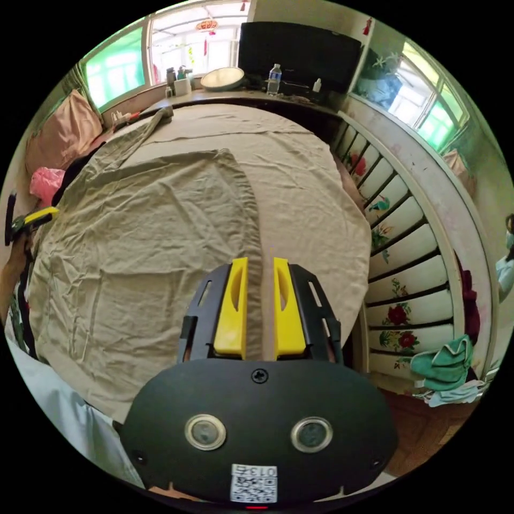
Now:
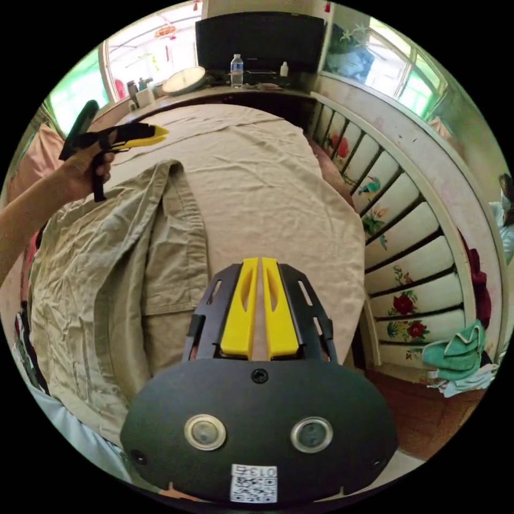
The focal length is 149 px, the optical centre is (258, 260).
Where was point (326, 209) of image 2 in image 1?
[344, 214]
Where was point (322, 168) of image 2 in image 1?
[343, 181]
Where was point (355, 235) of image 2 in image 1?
[364, 237]
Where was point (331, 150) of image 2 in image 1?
[349, 167]
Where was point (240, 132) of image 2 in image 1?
[276, 138]
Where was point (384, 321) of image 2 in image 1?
[377, 330]
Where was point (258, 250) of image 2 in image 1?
[289, 234]
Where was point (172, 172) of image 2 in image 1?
[222, 157]
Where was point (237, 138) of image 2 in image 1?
[274, 143]
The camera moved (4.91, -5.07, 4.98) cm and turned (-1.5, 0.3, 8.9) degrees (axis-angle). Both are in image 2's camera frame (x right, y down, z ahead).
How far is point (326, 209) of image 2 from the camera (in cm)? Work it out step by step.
Match in image 1: (344, 214)
Lens distortion: too large to triangulate
Estimated depth ≈ 25.7 cm
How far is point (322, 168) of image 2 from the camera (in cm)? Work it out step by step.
Match in image 1: (343, 181)
Lens distortion: too large to triangulate
Estimated depth ≈ 30.1 cm
